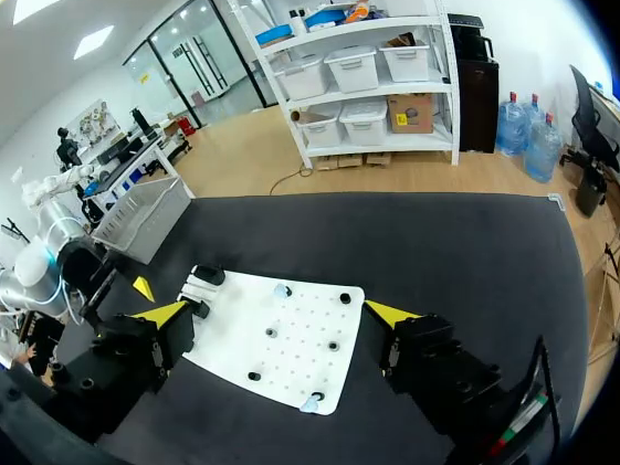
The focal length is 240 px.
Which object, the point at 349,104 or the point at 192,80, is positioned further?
the point at 192,80

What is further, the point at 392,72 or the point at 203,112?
the point at 203,112

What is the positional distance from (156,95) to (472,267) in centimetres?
546.1

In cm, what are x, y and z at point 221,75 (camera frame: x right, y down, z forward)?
(-143.2, -267.8, 311.1)

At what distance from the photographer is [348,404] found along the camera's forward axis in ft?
0.647

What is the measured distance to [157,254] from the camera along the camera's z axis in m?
0.465

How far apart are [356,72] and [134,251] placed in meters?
1.343

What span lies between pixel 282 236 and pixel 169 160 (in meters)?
3.637

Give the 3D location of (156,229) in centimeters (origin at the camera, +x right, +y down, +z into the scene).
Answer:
(-35.9, -0.5, 46.5)

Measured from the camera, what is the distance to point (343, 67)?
1.072m

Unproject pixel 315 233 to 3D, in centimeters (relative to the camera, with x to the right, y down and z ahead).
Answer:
(0.9, 0.2, 36.7)

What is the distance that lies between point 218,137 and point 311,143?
213.5 centimetres

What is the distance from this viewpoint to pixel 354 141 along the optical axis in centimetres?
154.9

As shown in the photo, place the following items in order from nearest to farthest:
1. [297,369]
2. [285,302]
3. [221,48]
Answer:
[297,369] → [285,302] → [221,48]

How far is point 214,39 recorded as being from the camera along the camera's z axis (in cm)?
251.8

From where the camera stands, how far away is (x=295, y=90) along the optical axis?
1.303 meters

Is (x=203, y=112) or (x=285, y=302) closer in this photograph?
(x=285, y=302)

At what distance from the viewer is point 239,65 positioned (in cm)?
292.6

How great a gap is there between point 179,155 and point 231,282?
382.0 centimetres

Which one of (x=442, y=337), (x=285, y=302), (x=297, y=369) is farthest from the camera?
(x=285, y=302)

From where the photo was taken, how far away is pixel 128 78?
9.862 ft

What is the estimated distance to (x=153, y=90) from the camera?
3.340m

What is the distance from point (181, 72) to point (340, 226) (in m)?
4.616
